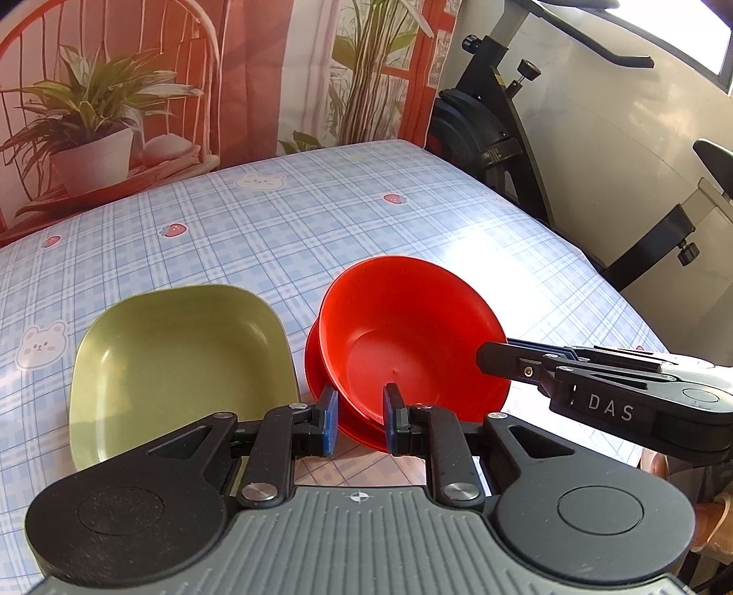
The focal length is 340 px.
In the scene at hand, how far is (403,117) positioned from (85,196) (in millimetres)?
609

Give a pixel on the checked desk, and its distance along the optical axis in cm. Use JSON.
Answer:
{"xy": [274, 228], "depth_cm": 32.6}

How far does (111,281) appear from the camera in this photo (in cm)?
24.9

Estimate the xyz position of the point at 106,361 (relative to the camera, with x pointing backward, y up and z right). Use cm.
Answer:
(-17.3, -3.3, -16.2)

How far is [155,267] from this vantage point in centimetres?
26.9

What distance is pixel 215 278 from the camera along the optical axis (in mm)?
271

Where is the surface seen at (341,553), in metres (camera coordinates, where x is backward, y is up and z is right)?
(-0.044, -0.038, -0.003)

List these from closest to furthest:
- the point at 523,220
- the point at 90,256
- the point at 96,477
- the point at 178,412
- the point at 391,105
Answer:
the point at 96,477 < the point at 178,412 < the point at 90,256 < the point at 523,220 < the point at 391,105

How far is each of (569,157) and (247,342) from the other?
94.3cm

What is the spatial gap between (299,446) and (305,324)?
0.164 meters

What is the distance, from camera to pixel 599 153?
2.167ft

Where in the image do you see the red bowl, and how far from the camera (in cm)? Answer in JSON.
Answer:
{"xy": [412, 339], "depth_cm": 21.5}

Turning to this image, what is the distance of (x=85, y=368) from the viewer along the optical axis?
0.155m

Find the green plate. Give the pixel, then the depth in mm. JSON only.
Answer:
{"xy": [177, 361], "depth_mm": 201}

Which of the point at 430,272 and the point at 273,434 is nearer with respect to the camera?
the point at 273,434

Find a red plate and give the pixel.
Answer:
[318,365]

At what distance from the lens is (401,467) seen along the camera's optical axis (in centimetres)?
19.6

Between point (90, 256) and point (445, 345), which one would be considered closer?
point (445, 345)

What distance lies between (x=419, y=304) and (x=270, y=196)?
0.240 m

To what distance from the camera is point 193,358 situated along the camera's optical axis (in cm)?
20.4

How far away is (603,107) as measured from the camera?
58.7 centimetres
